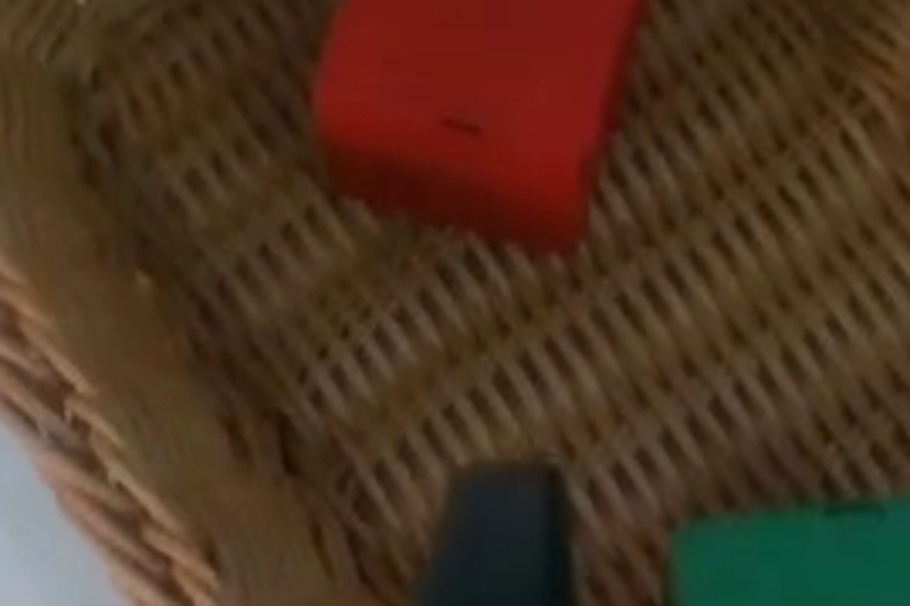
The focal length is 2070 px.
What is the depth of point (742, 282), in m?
0.39
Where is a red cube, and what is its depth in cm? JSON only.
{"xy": [478, 38], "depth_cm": 35.4}
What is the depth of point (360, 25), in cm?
35.7
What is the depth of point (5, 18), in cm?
39.5
